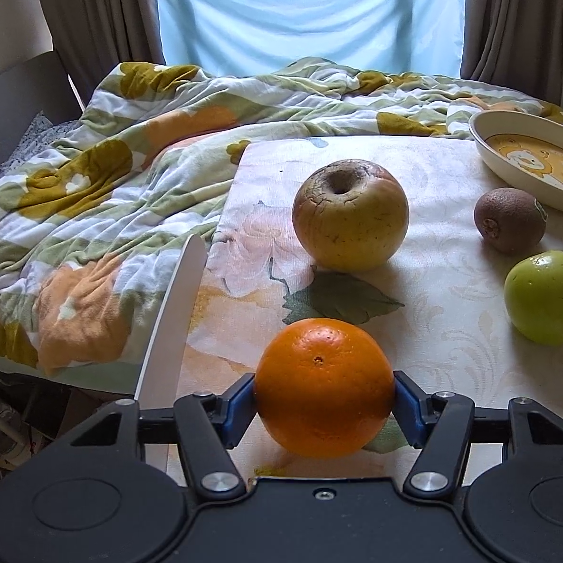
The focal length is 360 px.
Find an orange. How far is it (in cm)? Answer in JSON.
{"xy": [323, 386], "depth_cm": 11.8}
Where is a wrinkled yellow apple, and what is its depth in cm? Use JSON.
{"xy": [352, 208], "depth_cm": 18.5}
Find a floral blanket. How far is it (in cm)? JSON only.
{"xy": [59, 266], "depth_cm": 53.6}
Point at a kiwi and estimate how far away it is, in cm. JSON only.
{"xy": [510, 219], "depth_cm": 21.1}
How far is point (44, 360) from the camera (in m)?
0.471
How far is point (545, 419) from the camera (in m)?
0.081
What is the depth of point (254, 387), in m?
0.129
